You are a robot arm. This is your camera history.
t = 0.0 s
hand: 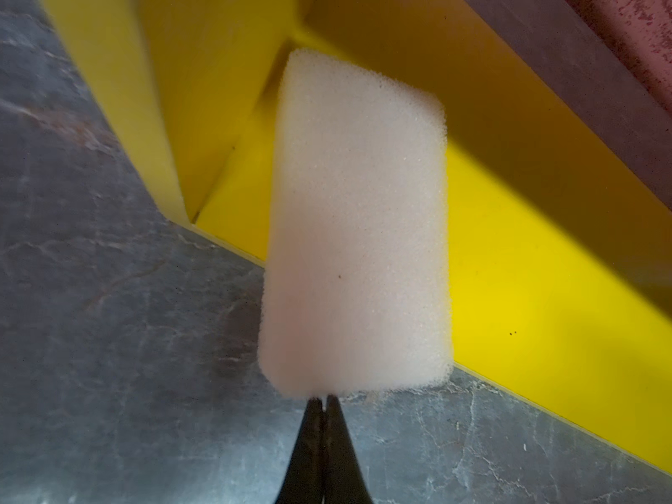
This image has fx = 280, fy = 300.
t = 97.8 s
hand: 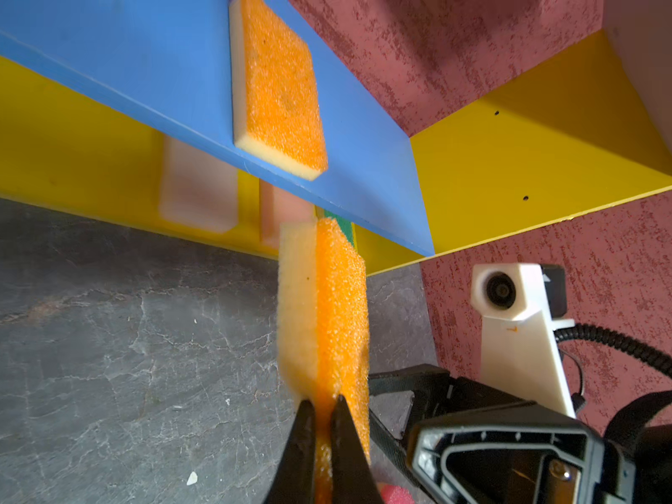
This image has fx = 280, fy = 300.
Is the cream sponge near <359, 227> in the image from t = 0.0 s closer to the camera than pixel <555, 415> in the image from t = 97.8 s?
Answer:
Yes
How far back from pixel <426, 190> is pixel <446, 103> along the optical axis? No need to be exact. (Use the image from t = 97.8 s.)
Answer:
97mm
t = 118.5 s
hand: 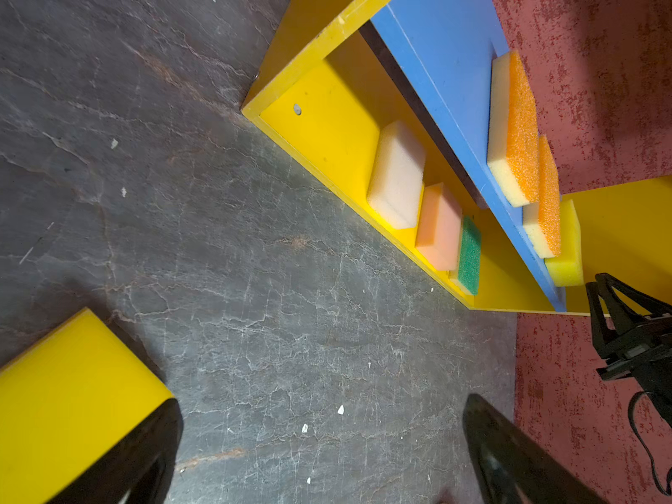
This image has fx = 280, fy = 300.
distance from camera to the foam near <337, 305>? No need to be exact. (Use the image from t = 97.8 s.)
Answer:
96mm
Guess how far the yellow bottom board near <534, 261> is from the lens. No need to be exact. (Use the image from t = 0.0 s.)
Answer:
180mm
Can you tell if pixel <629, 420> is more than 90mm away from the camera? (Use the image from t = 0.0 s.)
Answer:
Yes
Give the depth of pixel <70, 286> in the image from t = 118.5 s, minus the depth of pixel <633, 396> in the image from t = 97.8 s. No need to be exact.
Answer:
-391mm
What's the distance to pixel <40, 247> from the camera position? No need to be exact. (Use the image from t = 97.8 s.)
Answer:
195mm
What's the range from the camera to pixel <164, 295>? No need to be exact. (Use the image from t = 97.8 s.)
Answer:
254mm
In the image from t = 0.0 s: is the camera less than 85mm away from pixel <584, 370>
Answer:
No
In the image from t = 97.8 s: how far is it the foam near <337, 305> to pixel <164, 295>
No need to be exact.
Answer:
224mm
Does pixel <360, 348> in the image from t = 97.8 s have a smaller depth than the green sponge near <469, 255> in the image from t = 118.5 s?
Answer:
Yes
